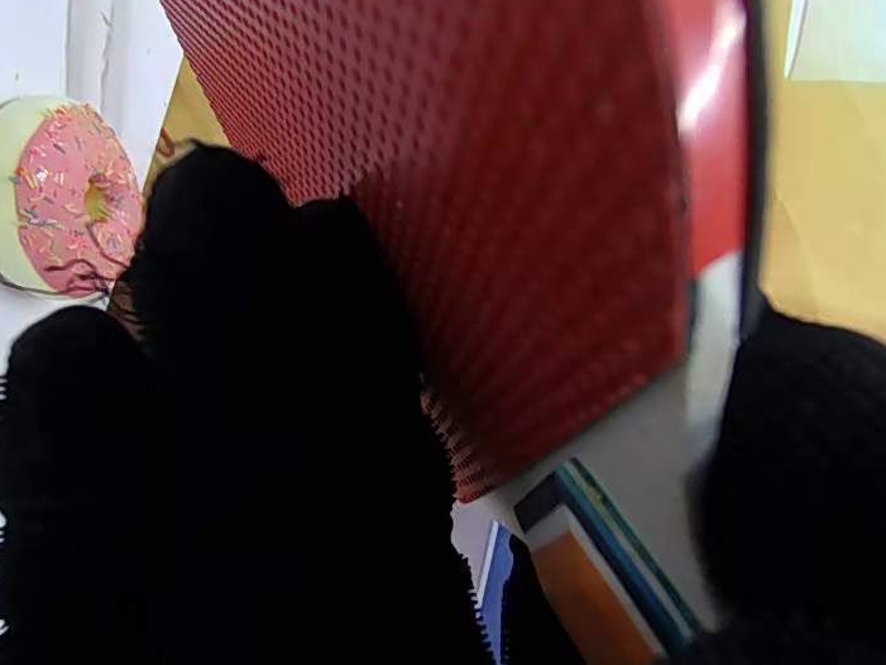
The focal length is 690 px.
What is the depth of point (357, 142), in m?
0.095
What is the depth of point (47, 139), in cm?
27.5
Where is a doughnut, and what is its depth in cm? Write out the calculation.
Pixel: (51, 207)
Endpoints: (51, 96), (51, 293)
Span in pixels = 293 - 96 = 197 px
Actual span ≈ 8.1 cm
Depth = focal length * actual span / span in pixels = 690 * 8.1 / 197 = 28.4 cm
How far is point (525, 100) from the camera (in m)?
0.063
